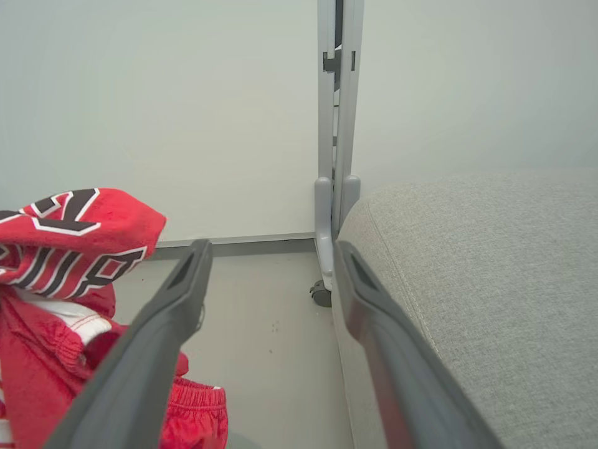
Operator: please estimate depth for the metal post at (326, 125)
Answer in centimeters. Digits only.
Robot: 73.6
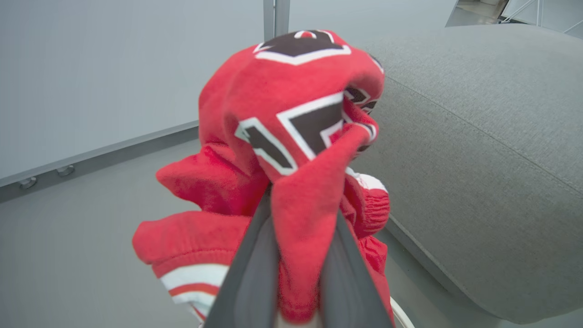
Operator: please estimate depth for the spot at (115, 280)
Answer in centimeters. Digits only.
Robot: 44.6
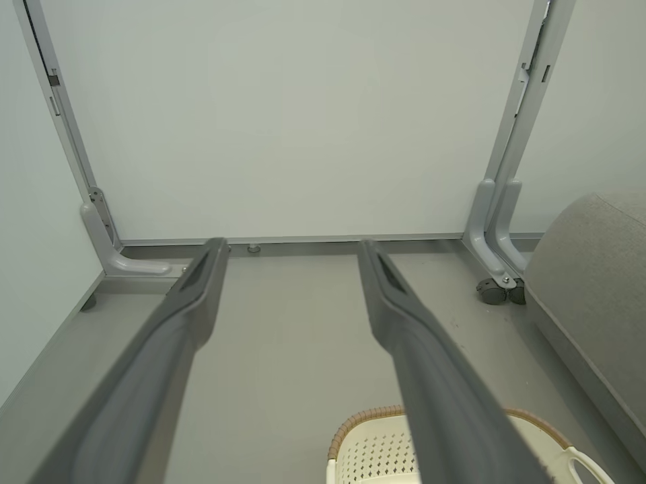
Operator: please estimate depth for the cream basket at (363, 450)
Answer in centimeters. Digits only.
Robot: 45.6
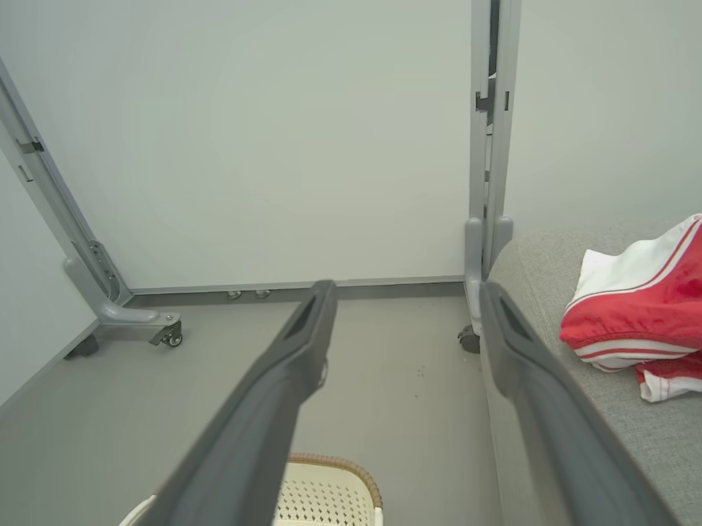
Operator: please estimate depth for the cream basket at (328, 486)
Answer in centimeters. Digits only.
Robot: 48.3
